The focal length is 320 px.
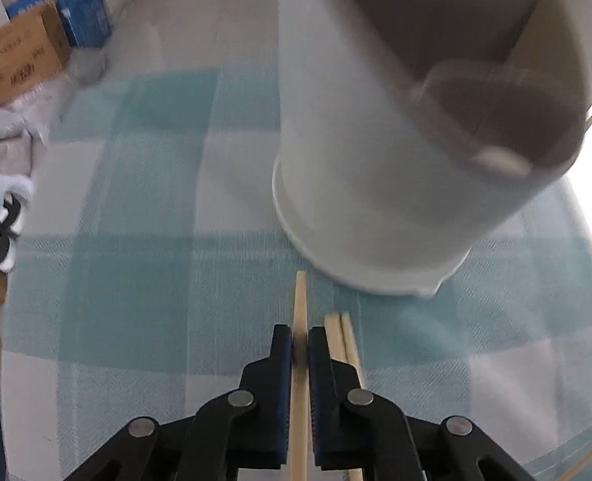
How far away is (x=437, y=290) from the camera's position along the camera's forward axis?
0.517ft

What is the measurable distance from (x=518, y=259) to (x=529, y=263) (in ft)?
0.037

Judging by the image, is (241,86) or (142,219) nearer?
(142,219)

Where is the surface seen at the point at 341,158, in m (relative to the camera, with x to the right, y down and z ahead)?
(0.012, -0.023, 0.084)

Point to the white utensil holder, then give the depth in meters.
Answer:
(379, 124), 0.065 meters

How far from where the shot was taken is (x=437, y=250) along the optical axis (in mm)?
107

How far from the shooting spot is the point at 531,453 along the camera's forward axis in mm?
117

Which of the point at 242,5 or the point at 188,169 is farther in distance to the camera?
the point at 242,5

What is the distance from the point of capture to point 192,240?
157 millimetres

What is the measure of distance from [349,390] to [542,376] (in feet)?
0.511

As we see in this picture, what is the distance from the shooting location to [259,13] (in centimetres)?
102.4

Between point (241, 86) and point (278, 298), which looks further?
point (241, 86)

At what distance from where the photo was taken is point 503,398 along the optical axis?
13.3 centimetres

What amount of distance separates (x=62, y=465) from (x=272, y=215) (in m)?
0.179

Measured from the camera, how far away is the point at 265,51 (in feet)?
2.925

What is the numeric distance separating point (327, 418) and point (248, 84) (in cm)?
21.7

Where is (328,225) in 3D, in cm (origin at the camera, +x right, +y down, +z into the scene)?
(1.2, -0.6, 12.2)

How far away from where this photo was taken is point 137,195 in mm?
164

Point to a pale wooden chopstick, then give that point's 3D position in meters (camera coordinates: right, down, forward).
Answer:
(299, 298), at (0.001, 0.026, 0.139)
